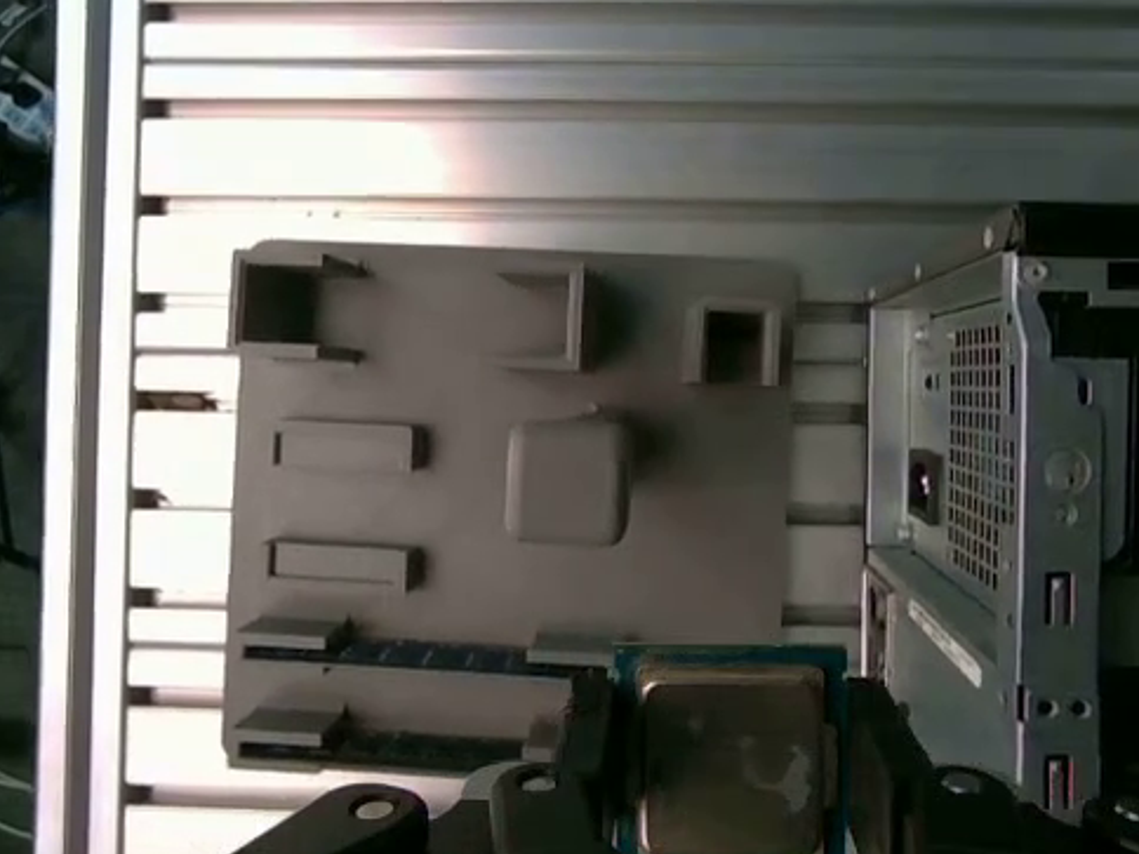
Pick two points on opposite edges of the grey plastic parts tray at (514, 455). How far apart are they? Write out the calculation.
Physical size ≈ 21.7 cm
Edges: (233, 501), (784, 521)
Size in the image = √((784 − 233)² + (521 − 501)²) = 551 px
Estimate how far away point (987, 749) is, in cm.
21.2
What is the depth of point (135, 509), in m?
0.377
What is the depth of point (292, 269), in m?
0.349
